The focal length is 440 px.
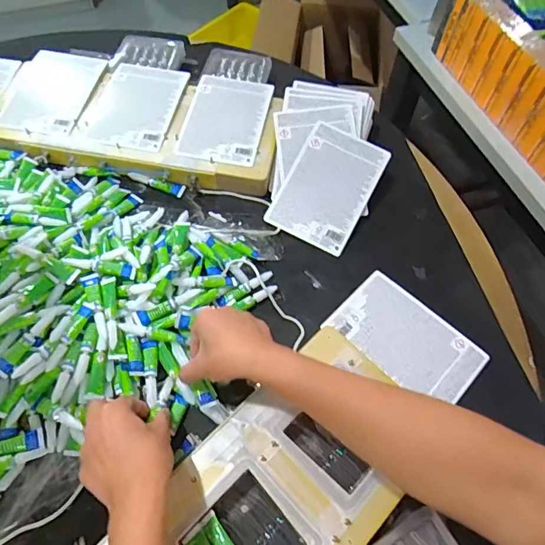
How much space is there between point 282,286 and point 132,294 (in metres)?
0.184

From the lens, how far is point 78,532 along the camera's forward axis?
430mm

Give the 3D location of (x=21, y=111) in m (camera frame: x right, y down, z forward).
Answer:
(-0.365, -0.234, 0.644)

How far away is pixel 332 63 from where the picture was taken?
1.672 meters

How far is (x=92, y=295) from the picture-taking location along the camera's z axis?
500 millimetres

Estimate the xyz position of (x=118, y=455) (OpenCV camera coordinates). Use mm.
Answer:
(-128, 152, 368)

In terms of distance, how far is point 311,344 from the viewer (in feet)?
1.633

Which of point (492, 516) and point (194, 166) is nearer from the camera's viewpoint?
point (492, 516)

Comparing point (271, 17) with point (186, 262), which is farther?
point (271, 17)

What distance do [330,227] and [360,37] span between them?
3.579 ft

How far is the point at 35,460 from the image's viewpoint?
1.501ft

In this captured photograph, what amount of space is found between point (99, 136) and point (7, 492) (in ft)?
1.491

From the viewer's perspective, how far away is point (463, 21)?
2.341ft

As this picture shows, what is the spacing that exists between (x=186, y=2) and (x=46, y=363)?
7.186ft

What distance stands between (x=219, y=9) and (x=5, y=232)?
1.979 m

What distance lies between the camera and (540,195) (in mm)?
642

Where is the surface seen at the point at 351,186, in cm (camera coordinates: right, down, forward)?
(10.9, -11.9, 61.2)

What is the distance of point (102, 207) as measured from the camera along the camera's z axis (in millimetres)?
598

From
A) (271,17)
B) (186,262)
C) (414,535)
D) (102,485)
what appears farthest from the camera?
(271,17)

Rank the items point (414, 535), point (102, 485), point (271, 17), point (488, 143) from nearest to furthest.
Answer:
point (102, 485)
point (414, 535)
point (488, 143)
point (271, 17)

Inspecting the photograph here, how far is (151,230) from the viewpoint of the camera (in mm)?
589

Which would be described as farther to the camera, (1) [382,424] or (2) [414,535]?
(2) [414,535]
